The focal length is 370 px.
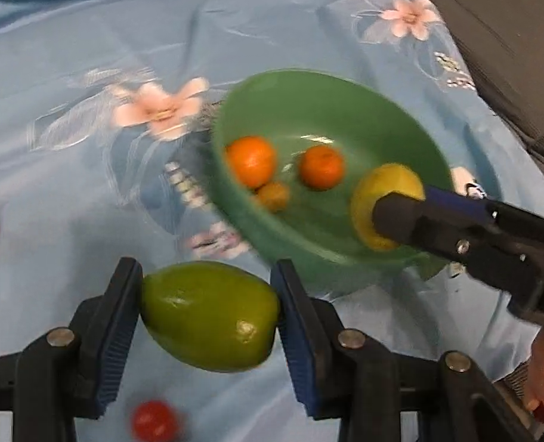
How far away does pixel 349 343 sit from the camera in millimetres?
82

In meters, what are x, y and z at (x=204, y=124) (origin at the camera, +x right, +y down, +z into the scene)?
(-0.062, -0.089, 0.328)

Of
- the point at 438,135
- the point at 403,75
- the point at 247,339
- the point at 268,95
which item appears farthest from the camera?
the point at 403,75

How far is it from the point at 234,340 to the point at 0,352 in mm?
203

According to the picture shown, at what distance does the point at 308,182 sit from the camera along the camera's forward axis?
32.8 cm

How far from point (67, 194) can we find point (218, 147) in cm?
13.6

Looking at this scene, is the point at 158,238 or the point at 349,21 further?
the point at 349,21

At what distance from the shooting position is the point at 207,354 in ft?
0.308

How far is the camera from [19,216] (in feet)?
0.788

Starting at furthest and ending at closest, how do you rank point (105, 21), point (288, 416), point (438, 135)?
point (438, 135)
point (105, 21)
point (288, 416)

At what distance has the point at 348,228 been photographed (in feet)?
1.069

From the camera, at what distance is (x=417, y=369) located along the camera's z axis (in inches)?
3.07

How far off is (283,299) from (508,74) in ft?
2.528

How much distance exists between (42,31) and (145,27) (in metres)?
0.147

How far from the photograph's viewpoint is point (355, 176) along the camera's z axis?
1.178 ft

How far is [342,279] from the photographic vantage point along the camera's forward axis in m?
0.240

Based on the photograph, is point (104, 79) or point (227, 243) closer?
point (227, 243)

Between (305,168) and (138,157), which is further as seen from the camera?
(305,168)

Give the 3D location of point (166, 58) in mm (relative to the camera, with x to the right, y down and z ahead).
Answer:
(-121, -191, 387)

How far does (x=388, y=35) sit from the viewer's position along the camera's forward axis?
0.603 meters

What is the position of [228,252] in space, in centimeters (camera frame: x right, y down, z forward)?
(-2.9, 2.1, 25.1)

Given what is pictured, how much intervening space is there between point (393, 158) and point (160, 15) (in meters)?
0.369

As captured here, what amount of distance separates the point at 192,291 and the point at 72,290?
181 millimetres
